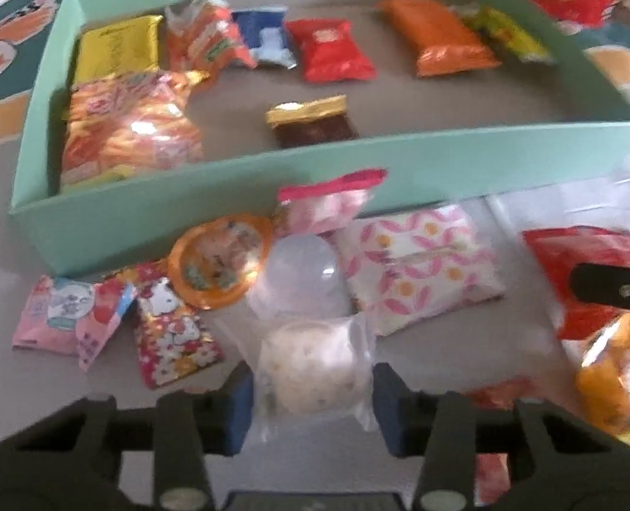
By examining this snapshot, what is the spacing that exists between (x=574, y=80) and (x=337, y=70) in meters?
0.201

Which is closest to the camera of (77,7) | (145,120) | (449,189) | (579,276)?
(579,276)

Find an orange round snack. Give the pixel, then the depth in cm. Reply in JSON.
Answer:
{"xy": [218, 257], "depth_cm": 19.8}

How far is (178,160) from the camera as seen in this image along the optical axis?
0.219m

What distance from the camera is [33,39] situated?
0.315m

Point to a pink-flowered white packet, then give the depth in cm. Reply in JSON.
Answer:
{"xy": [420, 264], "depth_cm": 21.6}

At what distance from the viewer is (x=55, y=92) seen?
0.225m

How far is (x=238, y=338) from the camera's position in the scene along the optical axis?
0.196 metres

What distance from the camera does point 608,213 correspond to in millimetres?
269

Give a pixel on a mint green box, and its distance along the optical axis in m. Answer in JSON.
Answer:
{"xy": [247, 193], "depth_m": 0.193}

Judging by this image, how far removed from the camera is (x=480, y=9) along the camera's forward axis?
0.347 metres

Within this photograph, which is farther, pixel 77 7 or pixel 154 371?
pixel 77 7

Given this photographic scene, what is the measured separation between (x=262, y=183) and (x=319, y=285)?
0.052 metres

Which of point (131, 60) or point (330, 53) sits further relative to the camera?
point (330, 53)

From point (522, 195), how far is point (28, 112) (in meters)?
0.294

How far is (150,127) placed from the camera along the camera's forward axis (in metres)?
0.212

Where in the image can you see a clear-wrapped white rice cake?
[313,370]

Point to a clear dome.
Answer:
[301, 275]

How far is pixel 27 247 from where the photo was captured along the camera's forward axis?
8.16 inches

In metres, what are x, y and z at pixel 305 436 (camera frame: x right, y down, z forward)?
(-0.004, 0.076, 0.177)

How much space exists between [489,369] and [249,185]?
14.4cm

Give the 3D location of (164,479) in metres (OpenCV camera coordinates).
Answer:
(-0.025, 0.037, 0.064)
